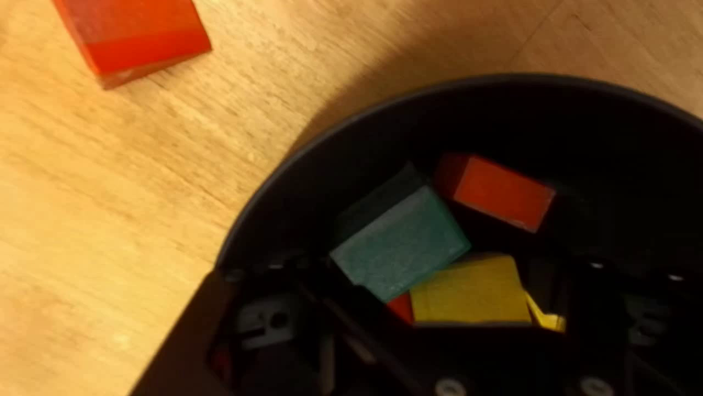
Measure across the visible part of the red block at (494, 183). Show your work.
Actual span ≈ 1.7 cm
Edges: (483, 212), (501, 166)
Span in pixels = √((501 - 483)² + (212 - 166)²) = 49 px
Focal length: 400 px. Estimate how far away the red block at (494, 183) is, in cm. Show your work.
Depth = focal length × actual span / span in pixels = 400 × 1.7 / 49 = 13.9 cm
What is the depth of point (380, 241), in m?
0.133
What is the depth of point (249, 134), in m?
0.163
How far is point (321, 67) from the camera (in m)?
0.155
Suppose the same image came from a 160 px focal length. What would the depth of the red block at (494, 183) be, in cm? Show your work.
Depth = focal length × actual span / span in pixels = 160 × 1.7 / 49 = 5.6 cm
